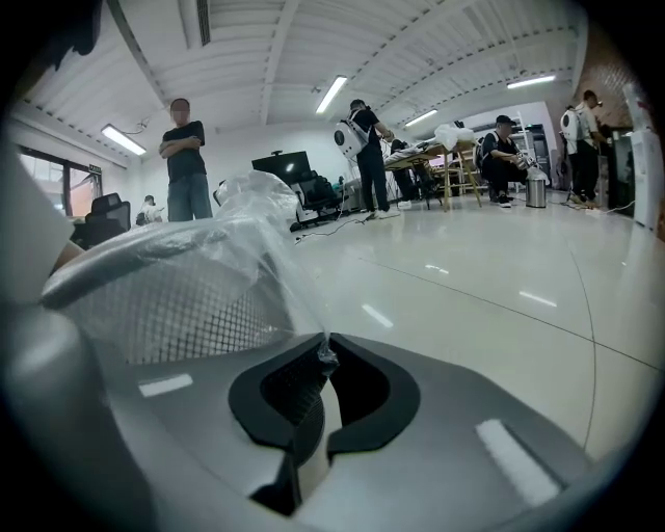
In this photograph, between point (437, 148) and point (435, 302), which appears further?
point (437, 148)

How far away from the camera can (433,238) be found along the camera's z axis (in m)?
0.77

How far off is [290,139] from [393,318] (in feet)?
14.78

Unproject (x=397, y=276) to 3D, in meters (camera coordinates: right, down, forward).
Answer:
(0.221, 0.054, 0.504)

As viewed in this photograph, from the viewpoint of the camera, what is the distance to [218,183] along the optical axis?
287.6cm

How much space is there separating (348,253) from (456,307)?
0.63m

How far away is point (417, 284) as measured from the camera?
0.43m

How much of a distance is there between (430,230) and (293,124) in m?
4.38

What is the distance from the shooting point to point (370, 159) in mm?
1637

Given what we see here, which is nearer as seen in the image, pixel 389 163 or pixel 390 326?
pixel 390 326

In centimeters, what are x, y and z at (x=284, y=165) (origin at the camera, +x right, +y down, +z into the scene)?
(-103.8, -207.4, 303.5)

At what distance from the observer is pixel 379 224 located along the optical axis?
4.934 ft

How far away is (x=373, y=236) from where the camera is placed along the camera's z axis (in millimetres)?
1115

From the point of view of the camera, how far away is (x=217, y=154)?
8.910 feet

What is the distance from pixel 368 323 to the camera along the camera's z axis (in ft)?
1.13

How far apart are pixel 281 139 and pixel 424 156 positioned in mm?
3366

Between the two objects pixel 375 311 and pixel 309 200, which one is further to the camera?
pixel 309 200

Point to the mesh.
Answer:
[176, 311]
